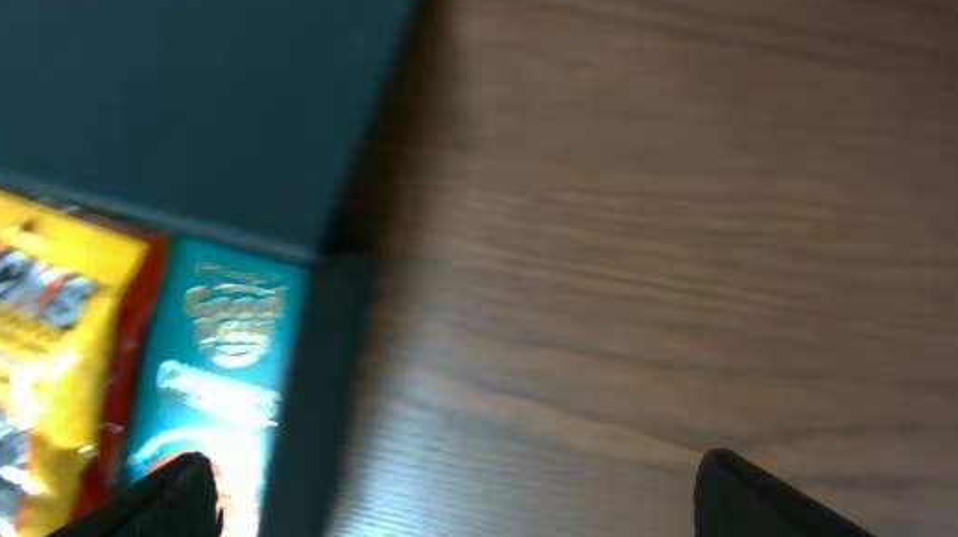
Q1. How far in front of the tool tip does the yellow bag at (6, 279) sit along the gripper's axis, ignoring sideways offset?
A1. 148mm.

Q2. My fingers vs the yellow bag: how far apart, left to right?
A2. Left 181mm.

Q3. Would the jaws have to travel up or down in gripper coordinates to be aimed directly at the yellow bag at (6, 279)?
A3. Down.

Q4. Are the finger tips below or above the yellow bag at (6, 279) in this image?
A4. Below.

